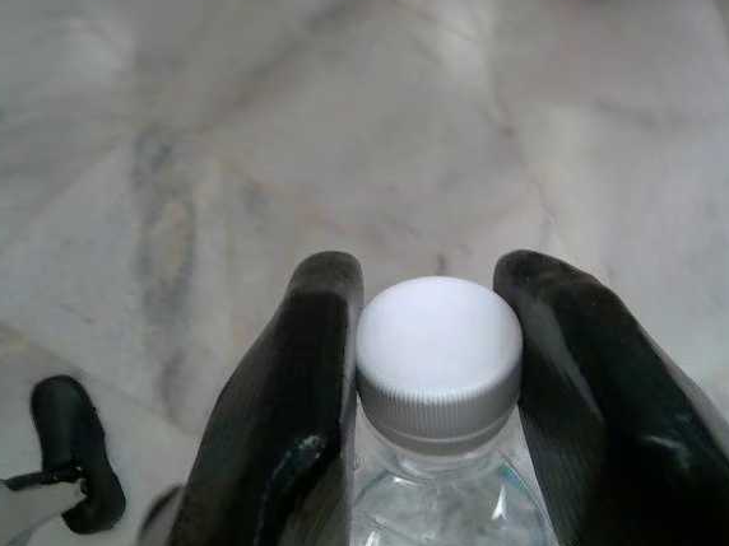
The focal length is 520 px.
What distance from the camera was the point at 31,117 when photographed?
2.444ft

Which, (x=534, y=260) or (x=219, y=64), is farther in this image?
(x=219, y=64)

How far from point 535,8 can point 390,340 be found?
847 mm

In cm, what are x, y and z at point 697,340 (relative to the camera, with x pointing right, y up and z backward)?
(42.6, -8.6, -66.4)

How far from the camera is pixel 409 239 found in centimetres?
66.2

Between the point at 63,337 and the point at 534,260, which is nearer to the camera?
the point at 534,260

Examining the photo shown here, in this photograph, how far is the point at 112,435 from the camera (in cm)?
64.1

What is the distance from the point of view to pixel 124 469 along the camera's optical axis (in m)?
0.639

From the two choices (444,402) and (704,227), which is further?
(704,227)

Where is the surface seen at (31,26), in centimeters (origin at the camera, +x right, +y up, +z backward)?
(-54.9, 40.7, -82.1)

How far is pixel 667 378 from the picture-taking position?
62 millimetres

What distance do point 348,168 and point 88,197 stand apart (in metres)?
0.346

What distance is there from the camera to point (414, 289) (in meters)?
0.091

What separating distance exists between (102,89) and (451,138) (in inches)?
20.23

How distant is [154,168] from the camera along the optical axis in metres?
0.670

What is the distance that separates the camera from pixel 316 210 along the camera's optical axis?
66.1 cm

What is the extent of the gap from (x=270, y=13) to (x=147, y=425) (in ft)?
2.006

